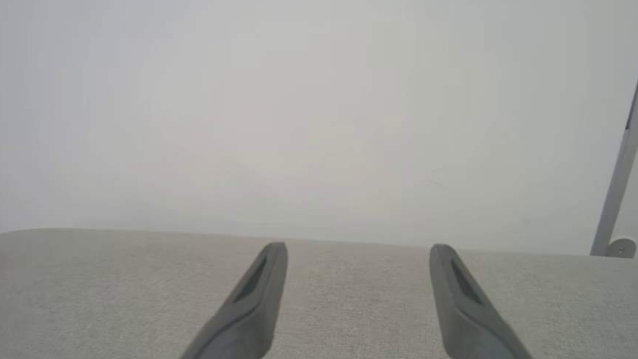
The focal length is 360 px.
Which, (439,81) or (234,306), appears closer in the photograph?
(234,306)

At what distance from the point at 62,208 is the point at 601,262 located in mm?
808

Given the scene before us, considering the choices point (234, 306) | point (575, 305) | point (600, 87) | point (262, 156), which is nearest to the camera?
point (234, 306)

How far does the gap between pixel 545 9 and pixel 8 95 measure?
78.1cm

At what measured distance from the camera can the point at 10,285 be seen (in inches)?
16.98

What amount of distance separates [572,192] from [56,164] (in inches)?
31.34

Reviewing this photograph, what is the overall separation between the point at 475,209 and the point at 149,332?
1.364ft

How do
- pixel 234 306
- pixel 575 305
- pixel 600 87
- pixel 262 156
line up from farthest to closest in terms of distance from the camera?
pixel 262 156, pixel 600 87, pixel 575 305, pixel 234 306

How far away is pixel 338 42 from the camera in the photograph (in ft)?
1.505

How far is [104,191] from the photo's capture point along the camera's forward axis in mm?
632

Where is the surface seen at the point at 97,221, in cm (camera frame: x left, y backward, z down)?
(38.5, -66.1, 7.4)

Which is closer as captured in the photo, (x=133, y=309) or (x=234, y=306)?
(x=234, y=306)

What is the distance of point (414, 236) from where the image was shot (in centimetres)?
53.4

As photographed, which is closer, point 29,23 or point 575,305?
point 575,305

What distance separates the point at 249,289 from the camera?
86mm

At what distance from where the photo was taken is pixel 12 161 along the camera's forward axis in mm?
654

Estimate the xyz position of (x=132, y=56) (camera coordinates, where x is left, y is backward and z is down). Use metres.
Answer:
(0.260, -0.533, -0.173)

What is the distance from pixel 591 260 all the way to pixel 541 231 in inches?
6.04

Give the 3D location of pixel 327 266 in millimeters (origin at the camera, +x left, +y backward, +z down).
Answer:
(-9, -375, 90)

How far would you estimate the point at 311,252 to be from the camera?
0.401 metres

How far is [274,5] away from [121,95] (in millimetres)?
271

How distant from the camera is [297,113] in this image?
0.508m

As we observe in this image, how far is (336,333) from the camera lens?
0.289 metres
